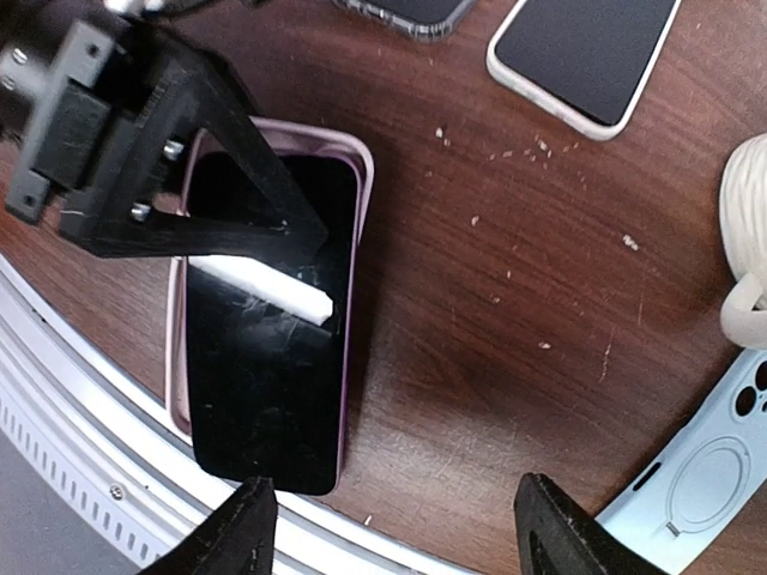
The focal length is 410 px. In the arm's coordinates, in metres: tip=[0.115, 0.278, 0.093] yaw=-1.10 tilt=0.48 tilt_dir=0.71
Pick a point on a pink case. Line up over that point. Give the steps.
Pink case: pixel (289, 138)
Going straight down, the gripper lands at: (418, 414)
Gap right in the picture ~ -0.050 m
Gap up in the picture ~ 0.121 m
Picture right, in the arm's axes = (cos(yaw), sin(yaw)) = (cos(-1.10), sin(-1.10)) = (0.454, -0.891)
Picture up, in the arm's axes = (-sin(yaw), cos(yaw)) = (0.891, 0.454)
Move = gap right * picture right + gap up * picture up = -0.050 * (0.454, -0.891) + 0.121 * (0.891, 0.454) = (0.085, 0.099) m
Goal = tip + move = (0.115, 0.278) + (0.085, 0.099) = (0.200, 0.377) m
Distance to move = sqrt(0.085**2 + 0.099**2) = 0.130 m
Lined up before moving (within 0.02 m)? 0.130 >= 0.02, so no
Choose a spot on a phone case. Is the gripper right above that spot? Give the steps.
Phone case: pixel (701, 479)
Going straight down, the gripper lands at: (418, 414)
Gap right in the picture ~ 0.148 m
Gap up in the picture ~ -0.046 m
Picture right, in the arm's axes = (cos(yaw), sin(yaw)) = (cos(-1.10), sin(-1.10)) = (0.454, -0.891)
Picture up, in the arm's axes = (-sin(yaw), cos(yaw)) = (0.891, 0.454)
Move = gap right * picture right + gap up * picture up = 0.148 * (0.454, -0.891) + (-0.046) * (0.891, 0.454) = (0.026, -0.153) m
Goal = tip + move = (0.115, 0.278) + (0.026, -0.153) = (0.141, 0.125) m
Distance to move = sqrt(0.026**2 + (-0.153)**2) = 0.155 m
Lined up (within 0.02 m)? 0.155 >= 0.02, so no
